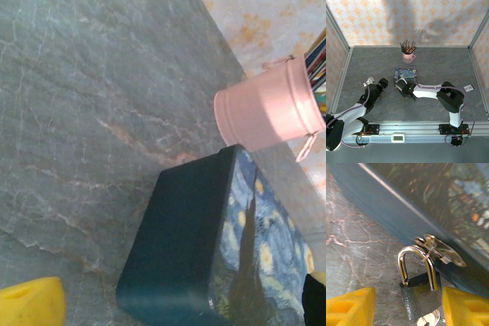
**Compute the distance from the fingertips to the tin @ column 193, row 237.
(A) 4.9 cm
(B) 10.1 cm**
B

